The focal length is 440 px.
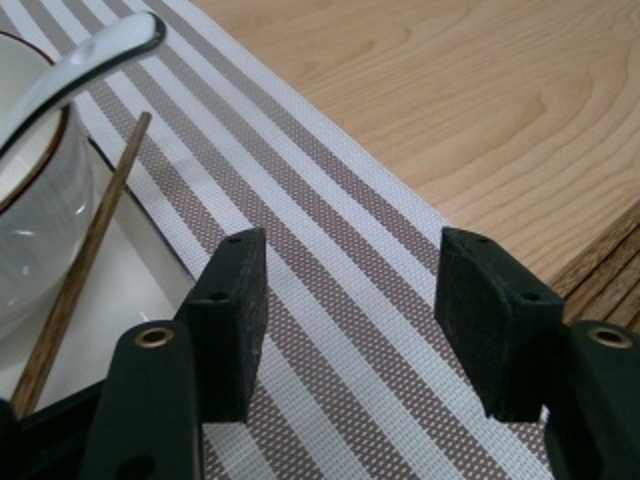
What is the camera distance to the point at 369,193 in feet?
0.657

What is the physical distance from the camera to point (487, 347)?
3.17 inches

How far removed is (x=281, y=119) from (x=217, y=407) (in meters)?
0.177

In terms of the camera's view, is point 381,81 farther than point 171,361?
Yes

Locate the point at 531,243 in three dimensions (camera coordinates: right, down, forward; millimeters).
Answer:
(92, 1, 191)

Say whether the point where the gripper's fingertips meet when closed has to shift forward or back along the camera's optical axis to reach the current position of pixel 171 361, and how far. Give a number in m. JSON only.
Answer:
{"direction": "back", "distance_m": 0.051}

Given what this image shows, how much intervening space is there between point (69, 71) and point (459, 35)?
26.3cm

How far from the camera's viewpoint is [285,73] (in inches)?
9.94

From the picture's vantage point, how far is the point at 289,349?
0.152 metres

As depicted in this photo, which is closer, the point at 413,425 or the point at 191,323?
the point at 191,323

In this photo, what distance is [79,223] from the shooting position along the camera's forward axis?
124 millimetres

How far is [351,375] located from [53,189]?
0.346ft

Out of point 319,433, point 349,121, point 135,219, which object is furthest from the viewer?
point 349,121

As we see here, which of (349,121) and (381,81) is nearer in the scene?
(349,121)

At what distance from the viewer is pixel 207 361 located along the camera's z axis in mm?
73

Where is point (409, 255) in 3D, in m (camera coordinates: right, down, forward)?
(0.037, 0.006, 0.181)

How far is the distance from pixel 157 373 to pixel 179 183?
14.7 cm

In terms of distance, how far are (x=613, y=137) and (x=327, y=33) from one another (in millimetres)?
180

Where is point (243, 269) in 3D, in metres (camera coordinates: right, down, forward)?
(-0.015, 0.006, 0.083)

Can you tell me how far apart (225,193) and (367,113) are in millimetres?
93

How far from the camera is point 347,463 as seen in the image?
0.432 feet

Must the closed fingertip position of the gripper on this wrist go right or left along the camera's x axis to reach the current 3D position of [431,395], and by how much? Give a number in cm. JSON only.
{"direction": "right", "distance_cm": 3.0}

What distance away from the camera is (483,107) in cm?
24.8

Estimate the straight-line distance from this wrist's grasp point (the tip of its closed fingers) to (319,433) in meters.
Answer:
0.058

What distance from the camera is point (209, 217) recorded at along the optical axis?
0.184 metres

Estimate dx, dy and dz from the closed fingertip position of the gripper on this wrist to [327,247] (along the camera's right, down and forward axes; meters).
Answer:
(-0.004, -0.005, 0.066)

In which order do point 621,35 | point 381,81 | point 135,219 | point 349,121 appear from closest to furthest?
point 135,219
point 349,121
point 381,81
point 621,35
